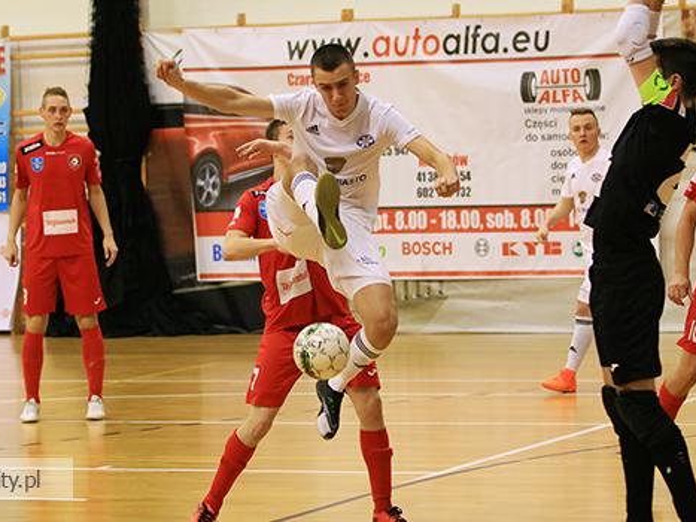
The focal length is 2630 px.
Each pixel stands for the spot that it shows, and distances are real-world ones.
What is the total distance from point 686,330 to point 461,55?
55.7 ft

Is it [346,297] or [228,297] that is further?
[228,297]

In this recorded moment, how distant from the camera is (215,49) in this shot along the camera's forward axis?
2999 cm

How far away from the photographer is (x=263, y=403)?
432 inches

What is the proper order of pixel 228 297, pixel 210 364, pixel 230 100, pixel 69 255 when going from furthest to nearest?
pixel 228 297 → pixel 210 364 → pixel 69 255 → pixel 230 100

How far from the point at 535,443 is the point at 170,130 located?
15.9m

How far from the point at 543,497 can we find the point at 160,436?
4.70 metres

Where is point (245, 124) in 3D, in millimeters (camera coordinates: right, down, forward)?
(-1161, -1540, 29659)

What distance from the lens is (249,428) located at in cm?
1091

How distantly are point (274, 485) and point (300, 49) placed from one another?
16.8 meters

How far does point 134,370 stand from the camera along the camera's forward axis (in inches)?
937

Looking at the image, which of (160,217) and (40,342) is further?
(160,217)

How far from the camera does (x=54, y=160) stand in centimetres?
1833

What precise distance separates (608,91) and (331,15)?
13.0 ft

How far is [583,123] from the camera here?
62.9 ft

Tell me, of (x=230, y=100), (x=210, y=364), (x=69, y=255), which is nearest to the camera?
(x=230, y=100)

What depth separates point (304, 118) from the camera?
11.1 metres

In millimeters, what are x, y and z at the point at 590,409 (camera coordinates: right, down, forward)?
(1642, 1003, 17797)

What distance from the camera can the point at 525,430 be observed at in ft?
52.9

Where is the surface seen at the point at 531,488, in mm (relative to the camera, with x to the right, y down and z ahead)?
(874, 1084, 12550)

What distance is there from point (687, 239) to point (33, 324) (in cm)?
737

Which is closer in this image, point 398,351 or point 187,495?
point 187,495

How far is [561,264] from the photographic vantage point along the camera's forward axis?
28395 mm
